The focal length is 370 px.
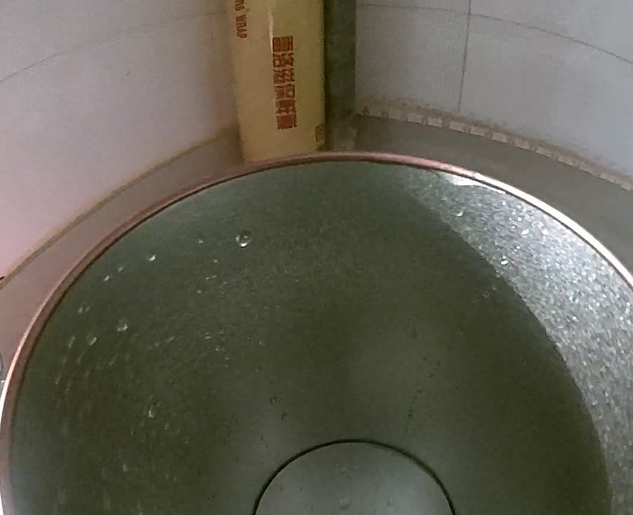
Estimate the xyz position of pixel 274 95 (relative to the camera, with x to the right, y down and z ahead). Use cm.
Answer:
(-4.6, -16.8, 35.3)

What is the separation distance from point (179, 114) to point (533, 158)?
398mm

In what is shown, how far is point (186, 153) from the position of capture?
371 millimetres

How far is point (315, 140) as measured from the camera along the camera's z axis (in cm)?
40.1

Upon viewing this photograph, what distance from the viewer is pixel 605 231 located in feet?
1.05

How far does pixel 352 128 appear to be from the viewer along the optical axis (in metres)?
0.43

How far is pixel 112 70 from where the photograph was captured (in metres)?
0.26

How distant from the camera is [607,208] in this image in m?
0.34

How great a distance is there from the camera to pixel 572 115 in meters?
0.34

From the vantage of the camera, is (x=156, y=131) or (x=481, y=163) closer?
(x=156, y=131)

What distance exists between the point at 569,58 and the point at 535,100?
0.240ft

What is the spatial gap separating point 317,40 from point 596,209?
37.0cm

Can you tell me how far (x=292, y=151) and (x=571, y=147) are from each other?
1.079 ft

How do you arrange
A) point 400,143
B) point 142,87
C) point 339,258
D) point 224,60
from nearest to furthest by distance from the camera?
1. point 339,258
2. point 142,87
3. point 224,60
4. point 400,143

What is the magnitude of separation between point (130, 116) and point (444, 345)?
32.7cm

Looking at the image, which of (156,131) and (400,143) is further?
(400,143)

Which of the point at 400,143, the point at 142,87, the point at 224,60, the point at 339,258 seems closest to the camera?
the point at 339,258

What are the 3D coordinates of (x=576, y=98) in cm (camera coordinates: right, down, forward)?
(28.7, -20.3, 32.2)

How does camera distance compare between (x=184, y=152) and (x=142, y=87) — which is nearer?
(x=142, y=87)

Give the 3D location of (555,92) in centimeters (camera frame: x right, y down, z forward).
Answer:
(26.5, -21.0, 33.4)

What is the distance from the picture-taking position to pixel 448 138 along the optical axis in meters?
0.43

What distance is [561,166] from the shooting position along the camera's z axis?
0.36 meters

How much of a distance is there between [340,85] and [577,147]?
28.7cm
